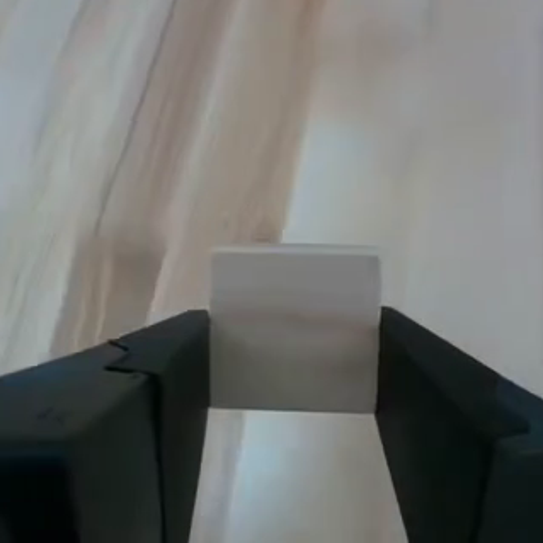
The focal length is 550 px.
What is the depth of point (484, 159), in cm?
19.0
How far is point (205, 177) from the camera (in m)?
0.22
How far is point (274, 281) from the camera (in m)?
0.10
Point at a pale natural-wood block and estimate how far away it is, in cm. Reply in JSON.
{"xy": [291, 298], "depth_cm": 9.8}
